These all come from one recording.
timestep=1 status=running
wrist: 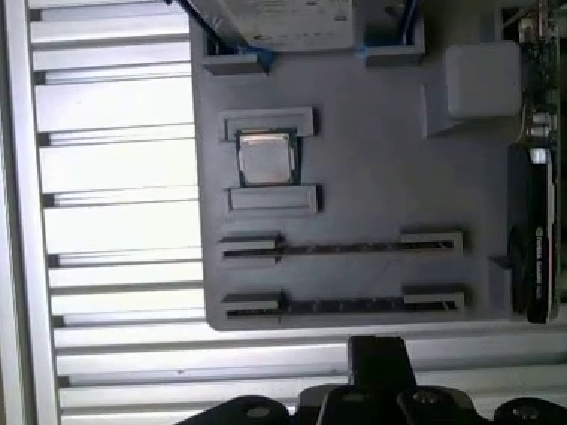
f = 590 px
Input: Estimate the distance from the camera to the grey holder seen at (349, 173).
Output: 0.360 meters
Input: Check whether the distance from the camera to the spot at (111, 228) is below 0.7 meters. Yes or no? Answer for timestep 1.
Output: Yes
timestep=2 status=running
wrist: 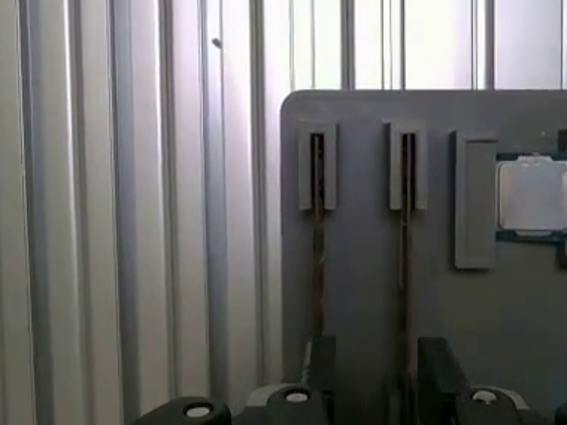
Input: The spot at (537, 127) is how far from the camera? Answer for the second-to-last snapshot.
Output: 0.286 meters
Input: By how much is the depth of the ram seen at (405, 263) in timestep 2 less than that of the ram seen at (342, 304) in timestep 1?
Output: 0.116 meters
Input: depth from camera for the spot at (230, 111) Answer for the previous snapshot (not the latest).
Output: 0.355 meters
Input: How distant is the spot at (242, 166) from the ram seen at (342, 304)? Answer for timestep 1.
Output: 0.105 meters
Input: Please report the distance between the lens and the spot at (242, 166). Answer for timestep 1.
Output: 0.360 meters
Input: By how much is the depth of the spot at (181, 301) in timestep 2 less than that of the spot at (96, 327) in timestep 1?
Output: 0.126 meters
